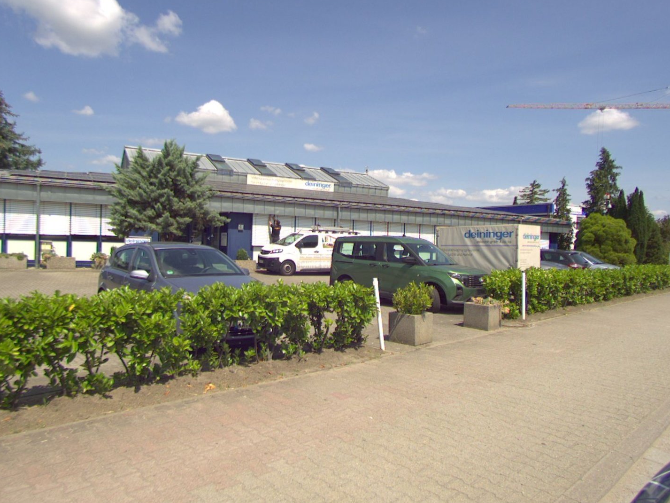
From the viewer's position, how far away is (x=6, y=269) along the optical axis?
52.6 feet

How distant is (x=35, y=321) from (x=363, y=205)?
2144cm

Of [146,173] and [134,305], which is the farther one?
[146,173]

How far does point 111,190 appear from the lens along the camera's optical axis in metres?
15.4

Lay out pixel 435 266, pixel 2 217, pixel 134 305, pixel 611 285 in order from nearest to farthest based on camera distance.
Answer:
pixel 134 305
pixel 435 266
pixel 611 285
pixel 2 217

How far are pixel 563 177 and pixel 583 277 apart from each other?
90.1ft

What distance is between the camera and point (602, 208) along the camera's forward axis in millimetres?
33777

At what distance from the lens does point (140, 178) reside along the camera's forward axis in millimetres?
14297

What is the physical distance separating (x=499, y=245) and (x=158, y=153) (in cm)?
1074

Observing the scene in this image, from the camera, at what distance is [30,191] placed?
16689mm

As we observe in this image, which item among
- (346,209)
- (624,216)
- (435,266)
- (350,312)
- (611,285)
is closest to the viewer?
(350,312)

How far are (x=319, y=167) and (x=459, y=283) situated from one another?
1034 inches

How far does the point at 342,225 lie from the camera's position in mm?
22180

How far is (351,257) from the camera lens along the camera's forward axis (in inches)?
506

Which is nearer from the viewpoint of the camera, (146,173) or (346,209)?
(146,173)

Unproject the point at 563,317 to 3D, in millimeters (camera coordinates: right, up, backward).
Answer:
(4853, -1350, -10523)

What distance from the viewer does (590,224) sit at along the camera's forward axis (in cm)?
3082

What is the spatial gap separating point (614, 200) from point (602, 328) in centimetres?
2840

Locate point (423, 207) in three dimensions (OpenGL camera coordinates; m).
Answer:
(4.88, 2.39, -26.77)

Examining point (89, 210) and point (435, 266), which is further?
point (89, 210)

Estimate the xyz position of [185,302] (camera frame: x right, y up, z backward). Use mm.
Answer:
(-1628, -535, -4925)

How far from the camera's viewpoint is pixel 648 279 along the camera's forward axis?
717 inches

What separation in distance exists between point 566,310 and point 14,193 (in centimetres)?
1844
